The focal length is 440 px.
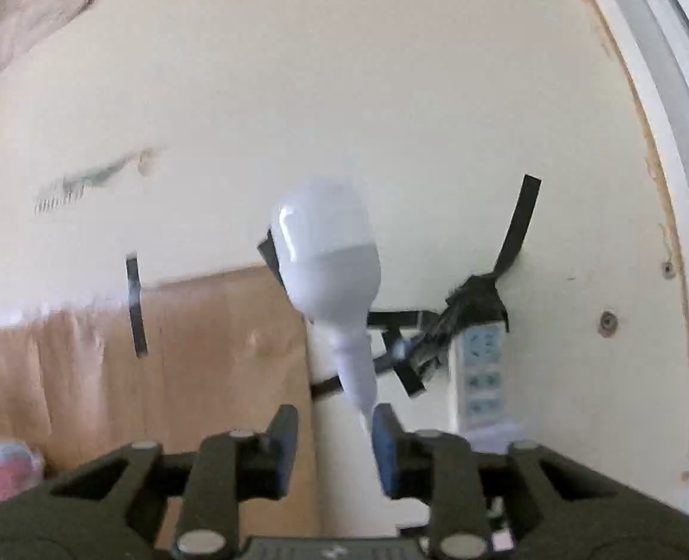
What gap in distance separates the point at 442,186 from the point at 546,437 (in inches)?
10.62

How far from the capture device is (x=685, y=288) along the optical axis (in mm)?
360

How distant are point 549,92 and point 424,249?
0.230 meters

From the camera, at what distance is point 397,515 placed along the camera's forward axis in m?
0.403

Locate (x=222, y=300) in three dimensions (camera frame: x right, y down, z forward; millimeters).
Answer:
(-132, 21, 468)

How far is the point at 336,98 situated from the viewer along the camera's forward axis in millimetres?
470

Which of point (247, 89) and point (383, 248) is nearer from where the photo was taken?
point (383, 248)

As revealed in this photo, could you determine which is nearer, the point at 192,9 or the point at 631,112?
the point at 631,112

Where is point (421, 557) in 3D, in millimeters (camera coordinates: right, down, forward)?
(11, 38, 51)

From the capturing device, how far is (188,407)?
45.7cm

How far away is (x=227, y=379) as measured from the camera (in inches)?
17.77

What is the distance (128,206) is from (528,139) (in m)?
0.485

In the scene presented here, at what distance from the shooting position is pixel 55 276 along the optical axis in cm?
54.3

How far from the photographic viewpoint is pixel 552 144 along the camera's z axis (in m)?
0.412

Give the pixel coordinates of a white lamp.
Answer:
(327, 267)

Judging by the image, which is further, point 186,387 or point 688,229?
point 186,387

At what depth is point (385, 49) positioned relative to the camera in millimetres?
463

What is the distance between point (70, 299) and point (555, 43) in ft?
2.292
